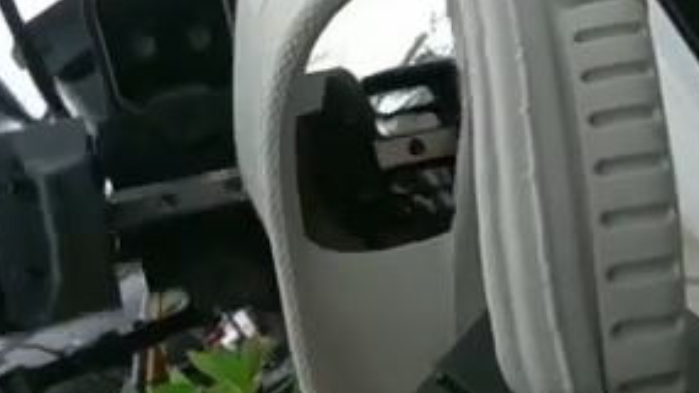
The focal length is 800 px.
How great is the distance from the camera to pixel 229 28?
28.3 cm

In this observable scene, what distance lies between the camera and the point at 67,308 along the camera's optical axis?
0.228 meters

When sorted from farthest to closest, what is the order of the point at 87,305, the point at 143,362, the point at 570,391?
the point at 143,362
the point at 87,305
the point at 570,391

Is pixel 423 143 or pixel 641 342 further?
pixel 423 143

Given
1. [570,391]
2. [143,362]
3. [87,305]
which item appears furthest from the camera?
[143,362]

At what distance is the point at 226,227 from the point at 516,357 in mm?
194

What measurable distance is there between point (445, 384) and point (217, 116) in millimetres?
204

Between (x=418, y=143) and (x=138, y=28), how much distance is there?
4.10 inches

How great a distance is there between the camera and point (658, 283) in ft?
0.231

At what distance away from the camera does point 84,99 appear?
0.330 meters

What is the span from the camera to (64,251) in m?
0.227

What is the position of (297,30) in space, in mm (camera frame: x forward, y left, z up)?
(100, 6, 20)

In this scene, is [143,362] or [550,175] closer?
[550,175]

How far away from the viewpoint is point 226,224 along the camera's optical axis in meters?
0.258

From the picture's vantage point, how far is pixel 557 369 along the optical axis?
6.9 centimetres

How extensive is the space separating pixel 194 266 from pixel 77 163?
52mm

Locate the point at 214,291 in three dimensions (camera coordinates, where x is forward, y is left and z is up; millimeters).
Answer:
(273, 42, -31)

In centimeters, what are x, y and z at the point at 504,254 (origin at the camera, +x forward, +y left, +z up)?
(7.4, -1.5, -0.5)

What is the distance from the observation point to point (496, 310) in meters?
0.074

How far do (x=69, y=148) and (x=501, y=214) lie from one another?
0.604 ft

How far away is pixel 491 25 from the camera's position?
76mm

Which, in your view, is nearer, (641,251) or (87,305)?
(641,251)
